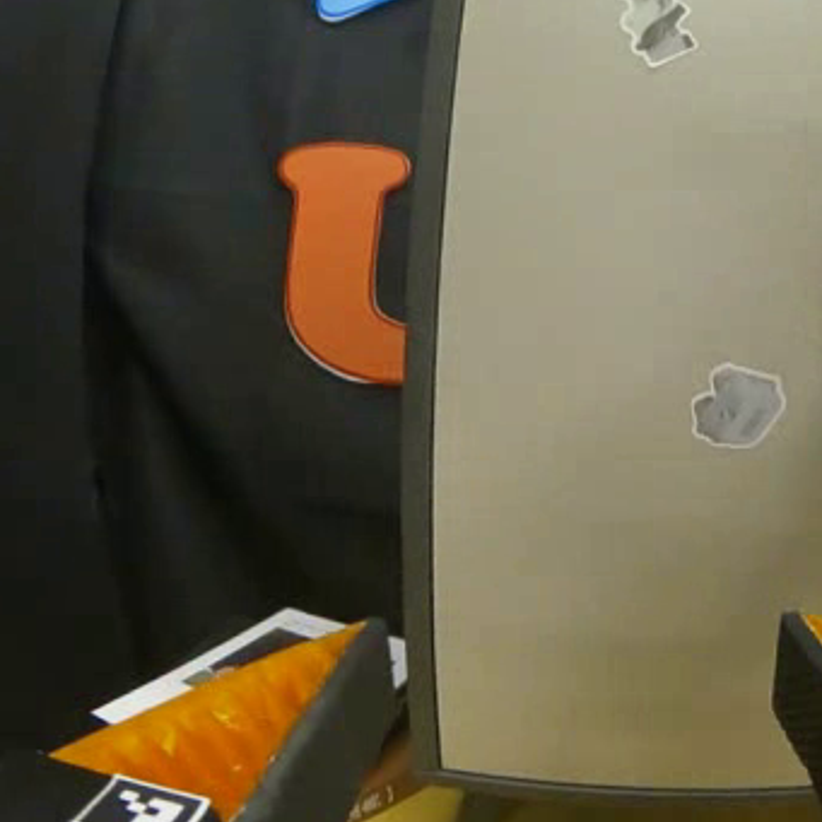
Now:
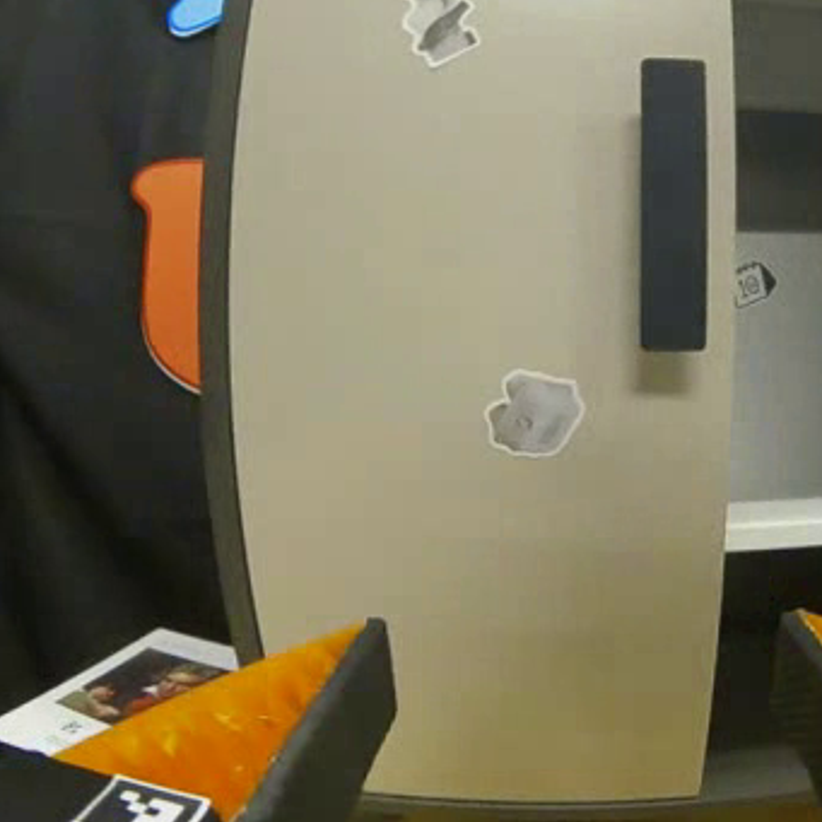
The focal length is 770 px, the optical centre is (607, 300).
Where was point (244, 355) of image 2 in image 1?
[450, 342]
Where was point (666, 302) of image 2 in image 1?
out of view
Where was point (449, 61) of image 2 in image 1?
[667, 63]
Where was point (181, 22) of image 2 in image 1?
[331, 8]
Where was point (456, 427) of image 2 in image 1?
[662, 418]
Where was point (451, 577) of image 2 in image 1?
[641, 563]
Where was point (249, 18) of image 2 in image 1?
[462, 11]
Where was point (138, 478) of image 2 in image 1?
[271, 457]
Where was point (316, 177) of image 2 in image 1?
[537, 169]
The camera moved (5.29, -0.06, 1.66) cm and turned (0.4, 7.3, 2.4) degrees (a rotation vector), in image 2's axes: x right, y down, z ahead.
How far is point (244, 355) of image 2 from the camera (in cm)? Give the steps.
Match in image 1: (450, 342)
Lens distortion: too large to triangulate
Depth by eye ≈ 33.5 cm
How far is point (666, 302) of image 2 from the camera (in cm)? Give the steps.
Match in image 1: out of view, so can't triangulate
Depth by eye ≈ 32.3 cm
